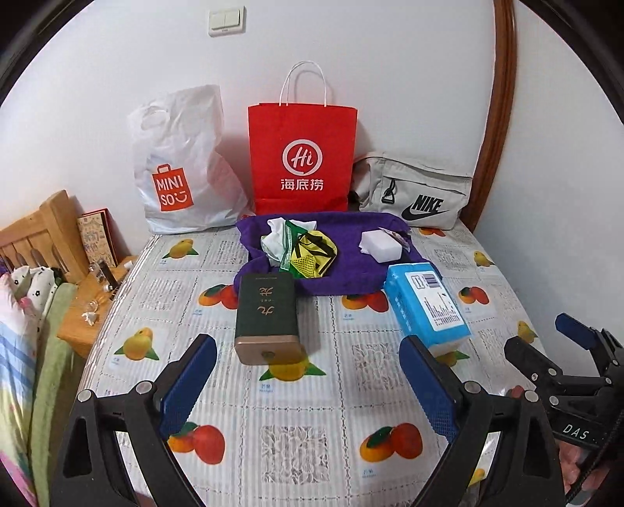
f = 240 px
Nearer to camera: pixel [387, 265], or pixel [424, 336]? pixel [424, 336]
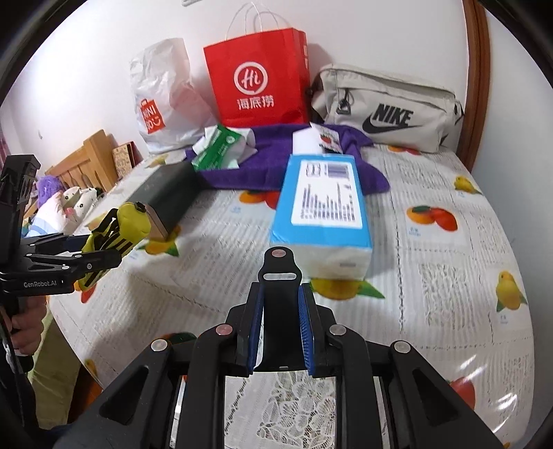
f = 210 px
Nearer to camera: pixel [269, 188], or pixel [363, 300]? pixel [363, 300]
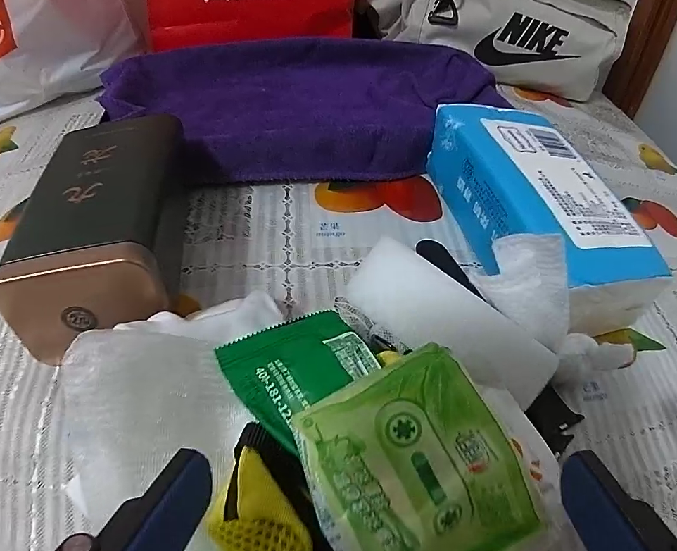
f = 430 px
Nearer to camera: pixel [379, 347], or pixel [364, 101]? pixel [379, 347]
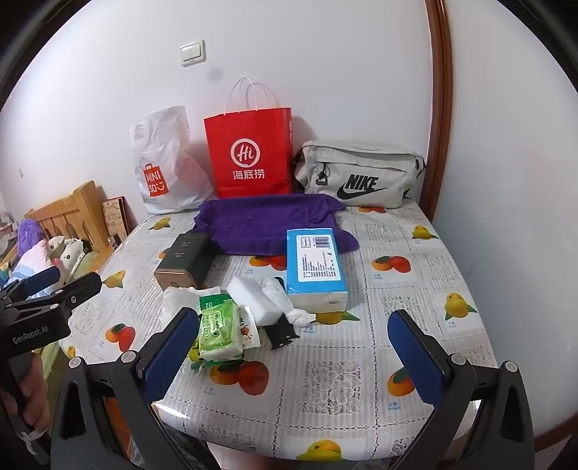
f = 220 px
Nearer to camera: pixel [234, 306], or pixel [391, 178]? pixel [234, 306]
